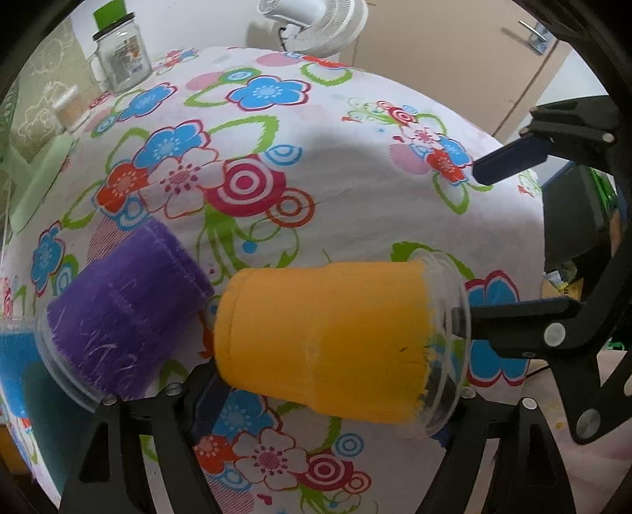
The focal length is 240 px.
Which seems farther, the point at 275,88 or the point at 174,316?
the point at 275,88

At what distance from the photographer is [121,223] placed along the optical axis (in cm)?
13.9

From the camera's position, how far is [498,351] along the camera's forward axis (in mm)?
61

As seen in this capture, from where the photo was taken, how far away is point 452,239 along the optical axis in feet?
0.50

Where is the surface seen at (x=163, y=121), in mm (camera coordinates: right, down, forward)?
(-161, -160, 176)

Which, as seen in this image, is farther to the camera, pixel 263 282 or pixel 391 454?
pixel 391 454

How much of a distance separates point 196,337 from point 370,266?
10.3 centimetres

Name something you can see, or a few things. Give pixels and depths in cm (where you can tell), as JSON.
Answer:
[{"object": "dark teal cup", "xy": [47, 419]}, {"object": "orange cup", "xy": [328, 344], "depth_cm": 6.9}, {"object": "glass jar", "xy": [121, 51]}, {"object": "purple cup", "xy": [119, 312], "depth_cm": 6.8}]

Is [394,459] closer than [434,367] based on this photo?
No

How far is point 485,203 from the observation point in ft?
0.55

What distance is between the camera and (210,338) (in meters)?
0.12

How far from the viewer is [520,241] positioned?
0.526ft

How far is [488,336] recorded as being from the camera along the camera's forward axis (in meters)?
0.07

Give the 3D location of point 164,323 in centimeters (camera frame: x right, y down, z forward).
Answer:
(-6.4, 2.0, 8.5)

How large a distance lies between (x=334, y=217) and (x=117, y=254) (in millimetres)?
123

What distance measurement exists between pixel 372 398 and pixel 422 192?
0.496 ft

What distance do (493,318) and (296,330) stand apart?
0.07m

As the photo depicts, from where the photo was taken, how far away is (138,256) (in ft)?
0.26
